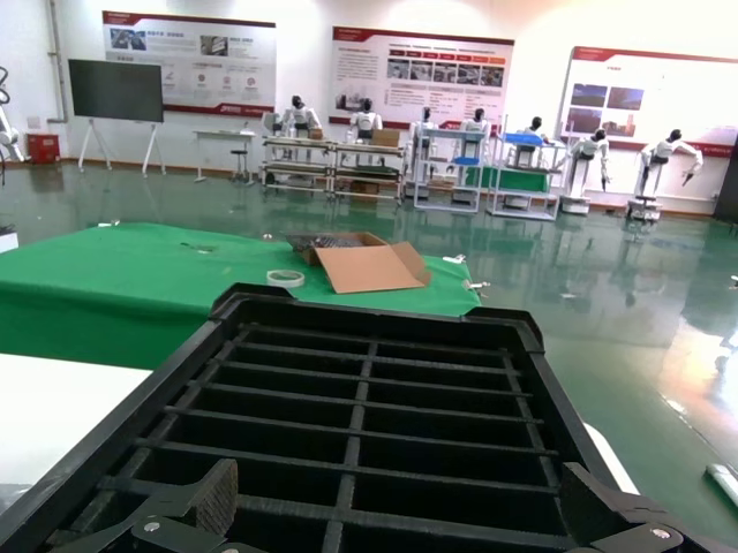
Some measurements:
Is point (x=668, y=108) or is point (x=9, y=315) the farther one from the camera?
Looks like point (x=668, y=108).
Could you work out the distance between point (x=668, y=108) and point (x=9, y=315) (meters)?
Looks like 7.0m.
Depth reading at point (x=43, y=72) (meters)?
It's 6.1m away.
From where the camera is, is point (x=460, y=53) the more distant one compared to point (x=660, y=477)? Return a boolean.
True
